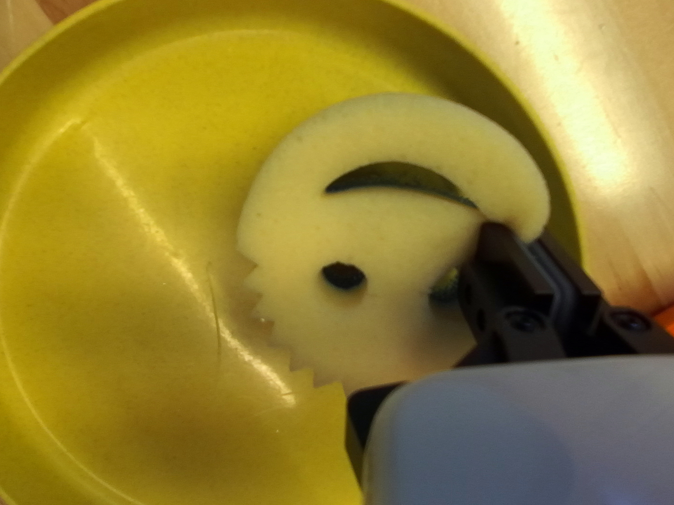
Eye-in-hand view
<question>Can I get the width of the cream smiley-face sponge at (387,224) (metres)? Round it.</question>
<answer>0.07</answer>
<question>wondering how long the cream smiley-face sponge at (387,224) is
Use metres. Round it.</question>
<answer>0.10</answer>
